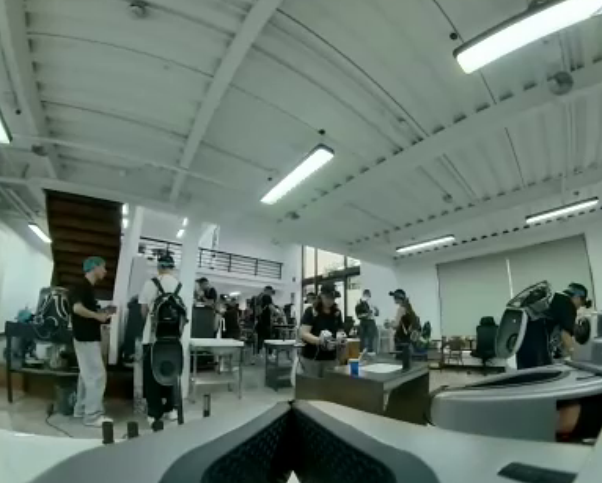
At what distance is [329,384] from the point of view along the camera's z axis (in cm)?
141.4

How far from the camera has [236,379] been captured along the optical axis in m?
2.848

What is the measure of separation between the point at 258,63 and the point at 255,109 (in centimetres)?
45.5

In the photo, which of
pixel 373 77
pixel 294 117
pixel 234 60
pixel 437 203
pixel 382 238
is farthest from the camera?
pixel 382 238

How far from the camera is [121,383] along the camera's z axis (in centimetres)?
218.4

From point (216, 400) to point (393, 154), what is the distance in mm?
3700

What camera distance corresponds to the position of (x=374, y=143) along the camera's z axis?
239.2cm

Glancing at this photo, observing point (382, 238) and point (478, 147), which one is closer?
point (478, 147)

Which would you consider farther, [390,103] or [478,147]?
[478,147]

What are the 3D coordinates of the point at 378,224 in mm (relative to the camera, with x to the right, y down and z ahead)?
(1415, -337, 4295)

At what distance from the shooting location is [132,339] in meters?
2.670

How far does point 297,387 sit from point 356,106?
7.919 ft

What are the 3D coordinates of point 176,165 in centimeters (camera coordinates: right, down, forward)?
(-148.2, -94.6, 265.8)

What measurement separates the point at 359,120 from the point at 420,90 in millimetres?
597

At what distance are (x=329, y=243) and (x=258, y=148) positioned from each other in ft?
8.875

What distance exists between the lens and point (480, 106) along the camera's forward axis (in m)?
1.737

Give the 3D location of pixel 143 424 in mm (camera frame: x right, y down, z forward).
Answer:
(-1541, 1720, 1617)

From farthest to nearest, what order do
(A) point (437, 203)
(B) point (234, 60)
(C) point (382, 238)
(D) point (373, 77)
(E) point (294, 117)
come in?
(C) point (382, 238) → (A) point (437, 203) → (E) point (294, 117) → (D) point (373, 77) → (B) point (234, 60)

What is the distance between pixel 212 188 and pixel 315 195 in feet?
4.753

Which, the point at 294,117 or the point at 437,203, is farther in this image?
the point at 437,203

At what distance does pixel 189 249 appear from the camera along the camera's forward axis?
10.556 feet

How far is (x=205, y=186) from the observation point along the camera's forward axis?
10.451 feet

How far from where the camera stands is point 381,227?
4412mm
